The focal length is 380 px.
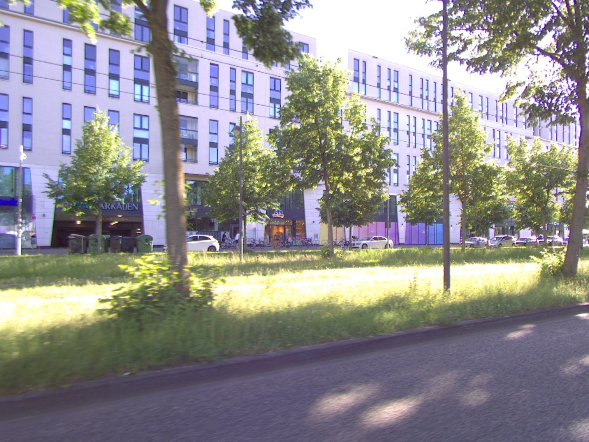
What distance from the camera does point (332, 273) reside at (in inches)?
489

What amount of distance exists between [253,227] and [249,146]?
1484 cm

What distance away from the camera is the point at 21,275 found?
11210 millimetres

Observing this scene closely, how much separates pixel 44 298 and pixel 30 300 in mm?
226

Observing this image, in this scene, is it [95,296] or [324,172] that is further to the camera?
[324,172]

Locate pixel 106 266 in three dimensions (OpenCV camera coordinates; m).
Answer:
(-6.18, 1.46, 12.84)

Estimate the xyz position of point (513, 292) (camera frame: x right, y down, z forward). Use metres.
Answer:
(4.11, 1.28, 7.04)

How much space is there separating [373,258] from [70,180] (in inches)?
719

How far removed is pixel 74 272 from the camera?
12339mm

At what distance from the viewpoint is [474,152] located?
2212 centimetres

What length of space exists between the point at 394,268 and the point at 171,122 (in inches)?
416

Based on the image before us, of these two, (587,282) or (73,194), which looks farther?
(73,194)

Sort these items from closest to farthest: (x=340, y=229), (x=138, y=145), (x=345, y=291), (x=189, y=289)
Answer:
(x=189, y=289)
(x=345, y=291)
(x=138, y=145)
(x=340, y=229)

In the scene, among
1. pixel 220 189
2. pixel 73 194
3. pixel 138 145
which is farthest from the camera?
pixel 138 145

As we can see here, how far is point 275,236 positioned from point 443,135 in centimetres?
4396

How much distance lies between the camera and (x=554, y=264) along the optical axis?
9976 mm

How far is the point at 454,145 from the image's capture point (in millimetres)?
22583

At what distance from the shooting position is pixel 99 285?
9.36m

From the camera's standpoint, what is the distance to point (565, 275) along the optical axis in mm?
9220

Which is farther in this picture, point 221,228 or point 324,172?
point 221,228

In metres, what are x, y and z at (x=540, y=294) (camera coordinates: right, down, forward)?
(4.75, 1.35, 7.21)

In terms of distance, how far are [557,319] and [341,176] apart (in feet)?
48.9

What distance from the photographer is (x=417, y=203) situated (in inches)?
1501
